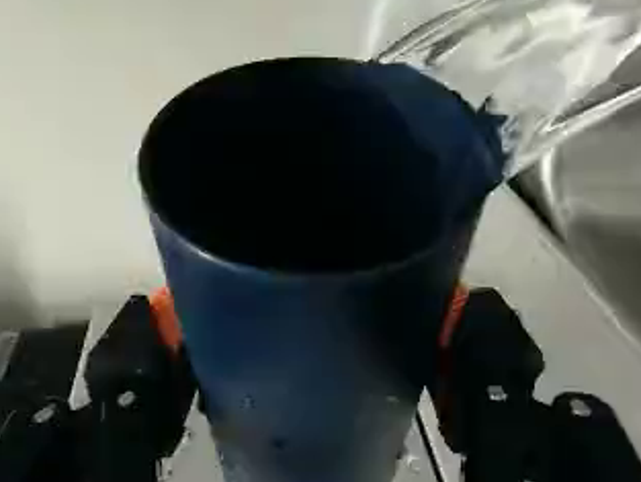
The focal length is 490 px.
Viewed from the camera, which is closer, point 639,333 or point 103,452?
point 103,452

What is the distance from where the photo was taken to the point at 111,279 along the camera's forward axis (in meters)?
0.56

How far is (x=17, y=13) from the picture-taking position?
1.201 ft

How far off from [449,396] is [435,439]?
1.078 feet

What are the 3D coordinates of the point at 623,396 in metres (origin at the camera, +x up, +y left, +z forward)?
(-0.077, -0.151, 0.259)

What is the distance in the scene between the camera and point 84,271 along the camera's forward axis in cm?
55.0

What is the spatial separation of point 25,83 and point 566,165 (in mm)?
436

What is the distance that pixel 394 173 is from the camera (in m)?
0.14

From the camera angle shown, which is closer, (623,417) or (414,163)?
(414,163)

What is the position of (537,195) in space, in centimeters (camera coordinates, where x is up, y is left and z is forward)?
(3.2, -14.7, 33.6)

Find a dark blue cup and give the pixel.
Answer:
(320, 390)

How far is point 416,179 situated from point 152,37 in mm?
345

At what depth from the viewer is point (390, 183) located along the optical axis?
0.14 m

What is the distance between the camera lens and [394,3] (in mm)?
384

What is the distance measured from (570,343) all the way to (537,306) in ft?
0.12

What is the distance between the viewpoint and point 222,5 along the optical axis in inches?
15.22

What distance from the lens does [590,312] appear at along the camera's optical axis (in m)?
0.28

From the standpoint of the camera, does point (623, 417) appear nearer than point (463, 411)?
No
